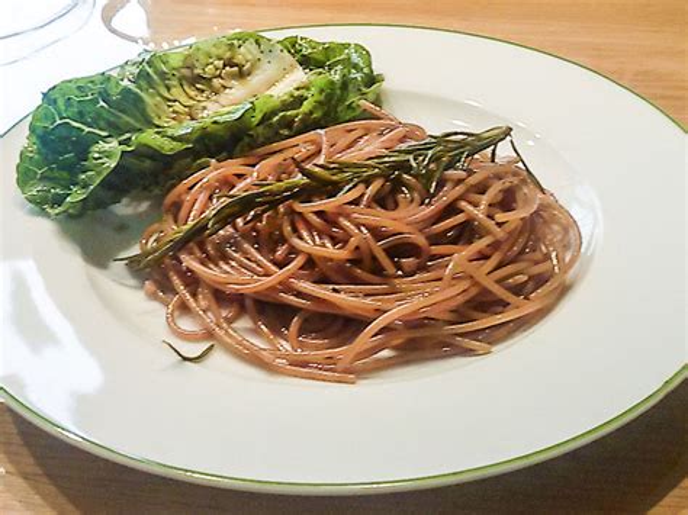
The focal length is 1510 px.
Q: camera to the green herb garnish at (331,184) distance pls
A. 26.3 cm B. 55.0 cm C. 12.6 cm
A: B
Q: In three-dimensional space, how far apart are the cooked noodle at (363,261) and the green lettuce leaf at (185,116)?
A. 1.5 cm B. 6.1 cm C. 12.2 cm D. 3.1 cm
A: C
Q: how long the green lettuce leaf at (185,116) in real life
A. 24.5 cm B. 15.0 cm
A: B
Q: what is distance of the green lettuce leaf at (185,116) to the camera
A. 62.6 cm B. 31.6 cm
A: A
